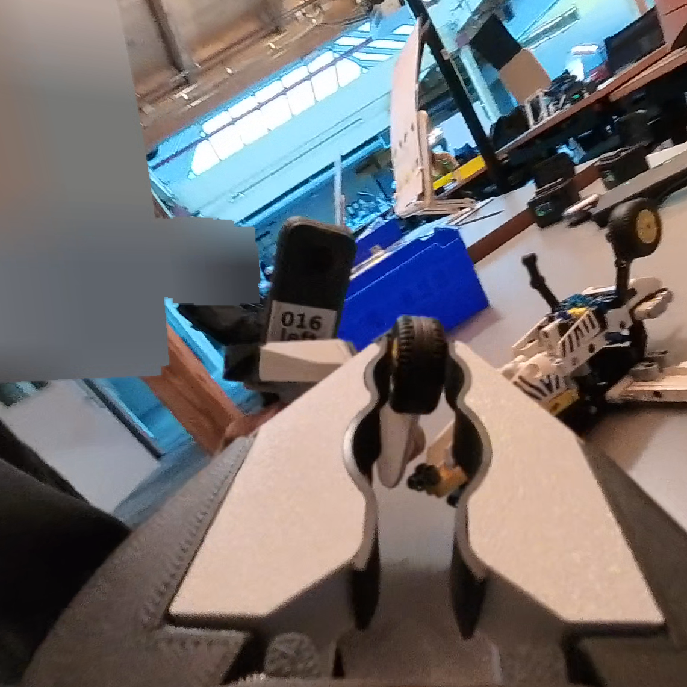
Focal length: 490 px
Depth order question: does the point at (564,509) come after the point at (686,128) going away from the camera? no
Need the farther of the point at (292,445) and the point at (565,264) from the camera. point at (565,264)
For the log: distance between the point at (253,487) and the point at (79,476)? In mm, please. Leave out the unit. 5018
camera to the point at (79,476) distance pls
In mm, please. Leave out the unit. 4456
Quick one: depth of the point at (590,672)? In mm, please. Leave out the unit. 53
How far is the point at (292,445) from the point at (686,128)? In mm, please. Leave out the unit. 3020
What's the depth of the point at (253,487) in this frame? In mm, please. Leave out the unit. 84
Tell me how far it is between the point at (565,264) and the point at (590,672). In mm, please. Leave out the unit. 581
